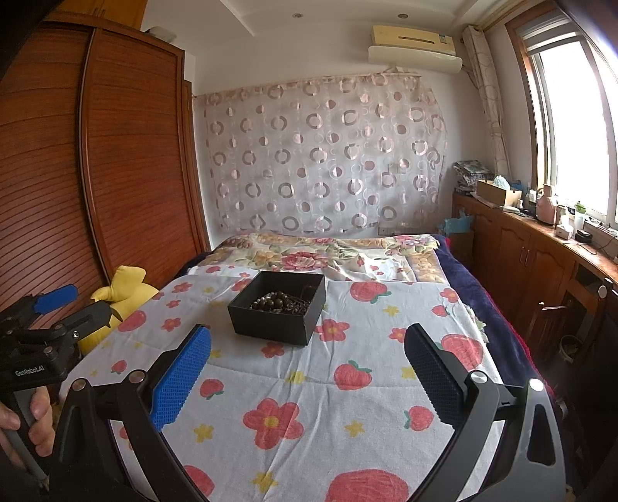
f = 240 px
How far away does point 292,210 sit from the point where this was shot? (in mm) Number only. 2199
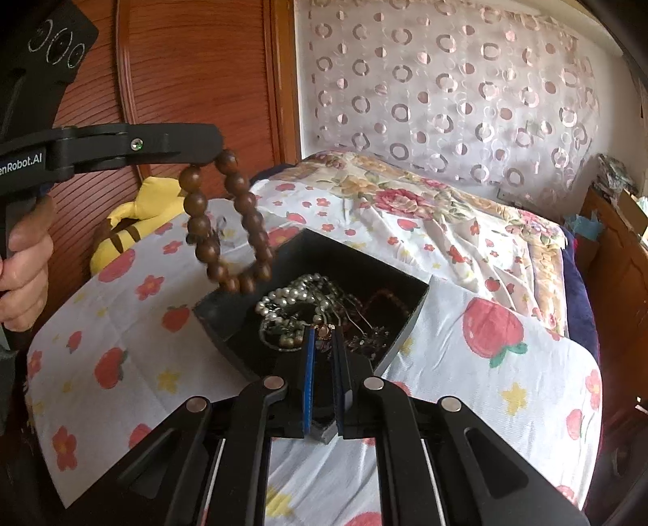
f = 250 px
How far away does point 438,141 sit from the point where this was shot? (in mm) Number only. 1496
